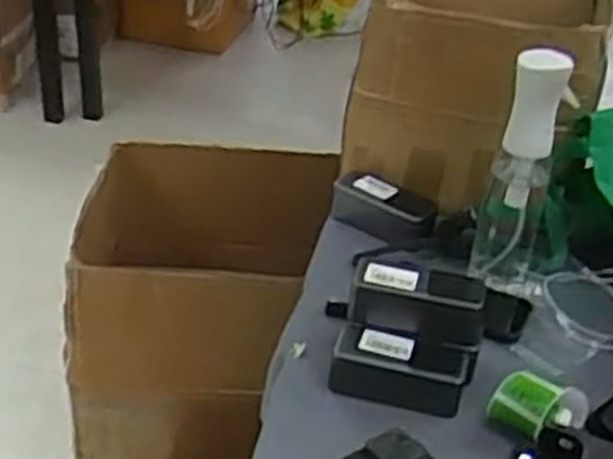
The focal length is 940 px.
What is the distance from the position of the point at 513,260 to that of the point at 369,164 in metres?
0.222

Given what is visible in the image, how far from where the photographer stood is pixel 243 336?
1.353 m

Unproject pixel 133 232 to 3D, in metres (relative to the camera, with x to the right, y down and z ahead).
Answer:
(-0.317, 0.005, 1.731)

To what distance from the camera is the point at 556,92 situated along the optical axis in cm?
98.3

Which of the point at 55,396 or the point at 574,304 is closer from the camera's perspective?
the point at 574,304

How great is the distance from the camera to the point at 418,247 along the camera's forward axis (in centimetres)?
112.8

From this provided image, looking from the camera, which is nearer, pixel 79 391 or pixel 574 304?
pixel 574 304

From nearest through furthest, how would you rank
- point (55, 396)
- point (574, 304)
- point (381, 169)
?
point (574, 304) < point (381, 169) < point (55, 396)

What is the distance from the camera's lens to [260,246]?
5.671ft

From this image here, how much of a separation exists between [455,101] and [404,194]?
0.132 meters

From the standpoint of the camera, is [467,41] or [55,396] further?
[55,396]

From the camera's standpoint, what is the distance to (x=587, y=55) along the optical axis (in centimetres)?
107.2

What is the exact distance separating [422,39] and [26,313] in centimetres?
125.7

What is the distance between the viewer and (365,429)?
842 mm

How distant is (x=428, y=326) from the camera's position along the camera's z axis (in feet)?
3.028

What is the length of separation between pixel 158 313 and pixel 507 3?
65.6cm

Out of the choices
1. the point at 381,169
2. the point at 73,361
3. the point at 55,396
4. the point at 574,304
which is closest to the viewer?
the point at 574,304

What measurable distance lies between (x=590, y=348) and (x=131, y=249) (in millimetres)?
959

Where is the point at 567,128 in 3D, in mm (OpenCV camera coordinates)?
(310, -119, 1123)

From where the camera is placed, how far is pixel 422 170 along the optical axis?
3.869ft

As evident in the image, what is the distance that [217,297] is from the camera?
1.330 meters

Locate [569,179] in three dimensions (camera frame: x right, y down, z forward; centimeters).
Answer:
(31.6, -5.9, 113.5)

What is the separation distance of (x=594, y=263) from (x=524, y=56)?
0.289 meters
